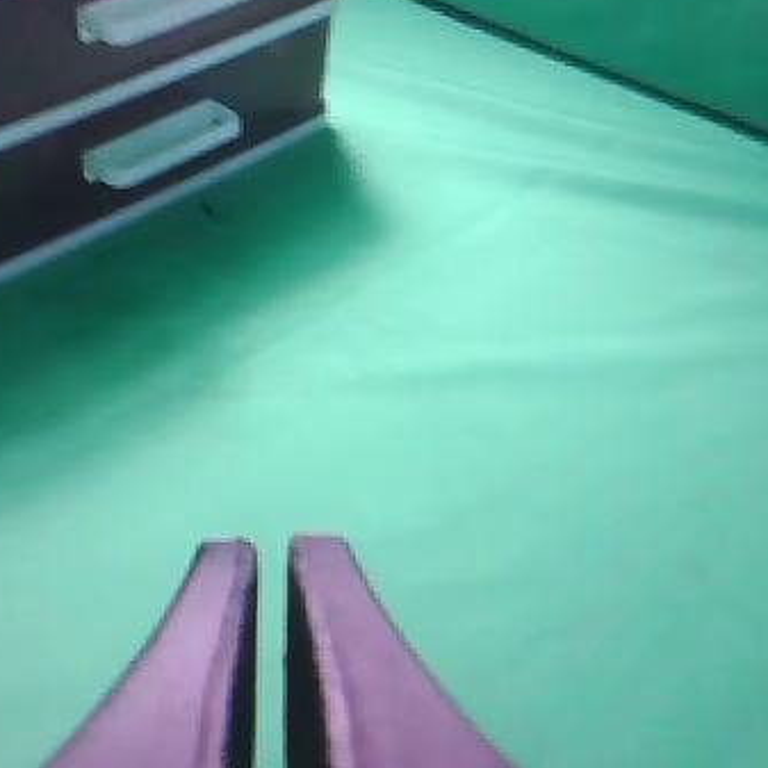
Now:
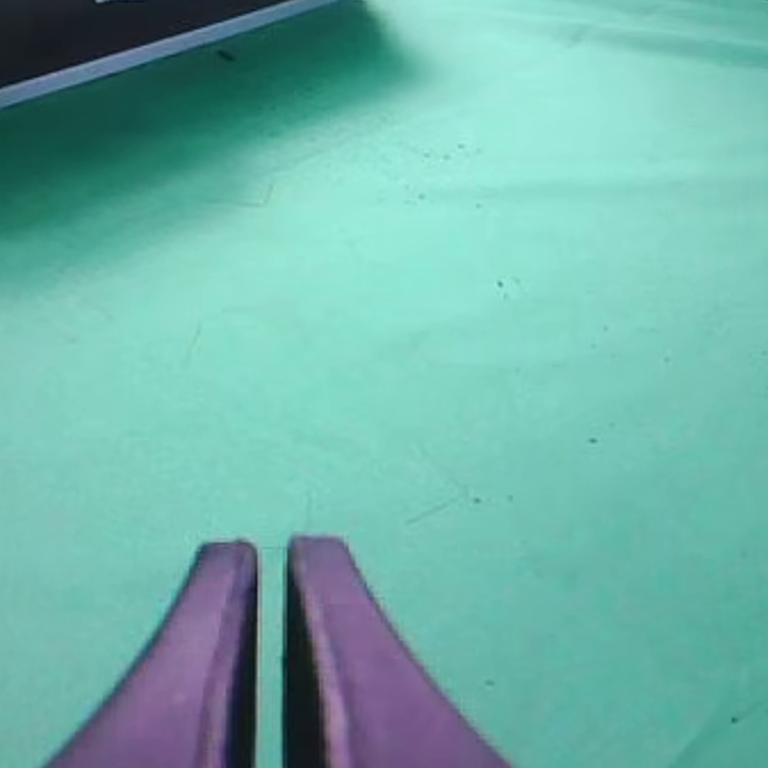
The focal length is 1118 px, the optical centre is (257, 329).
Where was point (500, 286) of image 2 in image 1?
[445, 493]
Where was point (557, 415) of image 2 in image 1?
[485, 644]
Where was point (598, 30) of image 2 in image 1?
[556, 169]
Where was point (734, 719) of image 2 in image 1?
out of view
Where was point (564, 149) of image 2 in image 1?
[513, 323]
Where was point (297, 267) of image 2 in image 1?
[266, 473]
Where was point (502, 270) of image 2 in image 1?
[448, 473]
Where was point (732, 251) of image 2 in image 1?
[655, 448]
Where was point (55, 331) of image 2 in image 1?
[53, 553]
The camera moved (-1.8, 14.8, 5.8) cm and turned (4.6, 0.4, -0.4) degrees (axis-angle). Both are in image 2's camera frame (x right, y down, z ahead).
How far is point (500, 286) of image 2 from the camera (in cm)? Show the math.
Same point in image 1: (445, 493)
Lens distortion: small
Without the rotation = (445, 493) rotated by (-4.6, -0.4, 0.4) degrees = (438, 587)
Parallax in y = 587 - 286 = 301 px
Pixels from centre = 587 - 329 = 258 px
Depth = (focal length * move down - pixels from centre * move ahead) / parallax = (1118 * 14.8 - 258 * 5.8) / 301 = (16546.4 - 1496.4) / 301 = 15050 / 301 = 50.0 cm
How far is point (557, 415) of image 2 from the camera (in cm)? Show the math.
Same point in image 1: (485, 644)
Lens distortion: small
Without the rotation = (485, 644) rotated by (-4.6, -0.4, 0.4) degrees = (480, 744)
Parallax in y = 744 - 415 = 329 px
Pixels from centre = 744 - 329 = 415 px
Depth = (focal length * move down - pixels from centre * move ahead) / parallax = (1118 * 14.8 - 415 * 5.8) / 329 = (16546.4 - 2407) / 329 = 14139.4 / 329 = 43.0 cm
